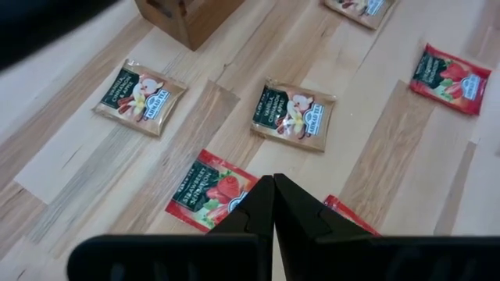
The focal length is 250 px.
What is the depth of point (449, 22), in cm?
30.0
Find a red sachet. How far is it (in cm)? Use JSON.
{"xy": [448, 80], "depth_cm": 27.3}
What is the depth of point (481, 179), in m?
0.247
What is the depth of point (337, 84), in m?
0.271
